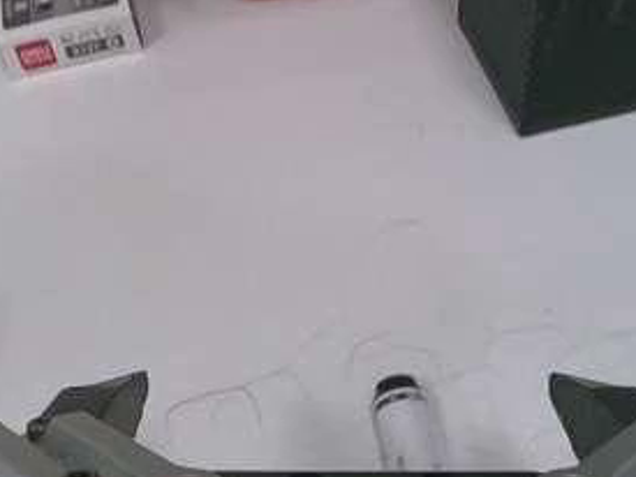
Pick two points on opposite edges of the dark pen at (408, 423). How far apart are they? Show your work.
True size ≈ 2.0 cm
Edge pixels: (376, 431), (439, 417)
Size in pixels = sqrt((439 - 376)^2 + (431 - 417)^2) = 65 px
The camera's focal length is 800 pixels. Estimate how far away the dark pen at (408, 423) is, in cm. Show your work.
Depth = focal length * true size / size in pixels = 800 * 2.0 / 65 = 24.6 cm
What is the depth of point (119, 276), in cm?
28.4
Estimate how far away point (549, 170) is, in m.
0.295
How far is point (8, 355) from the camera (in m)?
0.273
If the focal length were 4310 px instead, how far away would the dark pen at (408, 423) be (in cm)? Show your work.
Depth = focal length * true size / size in pixels = 4310 * 2.0 / 65 = 132.6 cm
